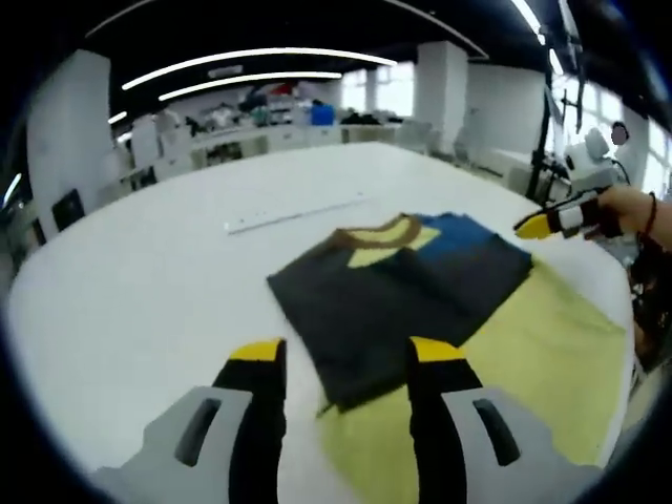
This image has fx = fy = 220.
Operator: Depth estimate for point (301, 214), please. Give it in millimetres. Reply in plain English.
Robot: In this image, the depth of point (301, 214) is roughly 364 millimetres.
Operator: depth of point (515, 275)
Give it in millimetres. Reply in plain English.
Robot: From the lens, point (515, 275) is about 224 millimetres away.
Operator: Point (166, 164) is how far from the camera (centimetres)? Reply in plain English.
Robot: Point (166, 164) lies at roughly 138.0 centimetres from the camera.
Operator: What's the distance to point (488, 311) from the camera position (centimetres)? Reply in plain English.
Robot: The distance between the lens and point (488, 311) is 18.6 centimetres.
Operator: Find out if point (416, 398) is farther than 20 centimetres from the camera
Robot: no
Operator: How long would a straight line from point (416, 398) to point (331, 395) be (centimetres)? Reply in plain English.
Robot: Point (331, 395) lies at a distance from point (416, 398) of about 7.7 centimetres.
